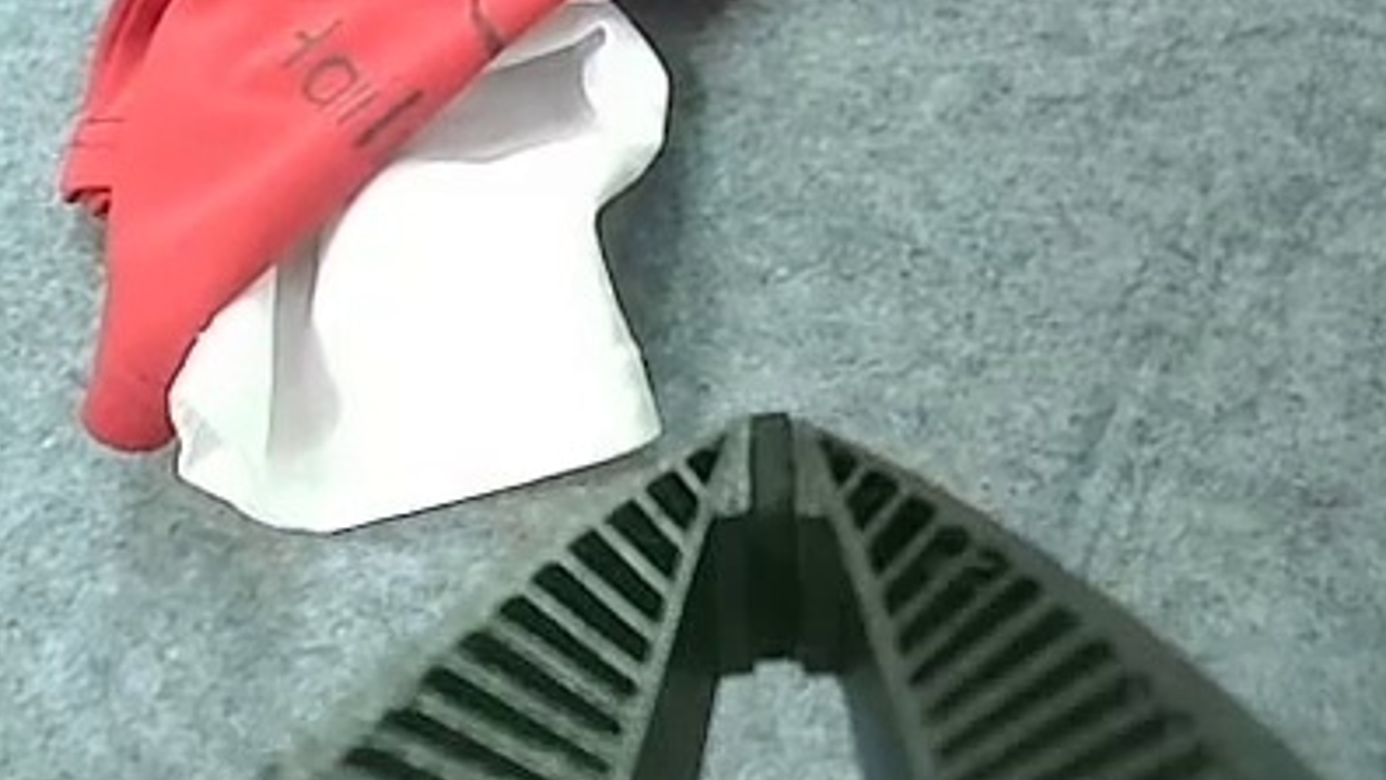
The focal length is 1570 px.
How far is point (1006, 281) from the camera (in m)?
0.324
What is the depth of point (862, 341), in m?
0.323
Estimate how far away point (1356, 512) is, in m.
0.286
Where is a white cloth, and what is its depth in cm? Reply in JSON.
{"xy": [439, 355], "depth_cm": 31.6}
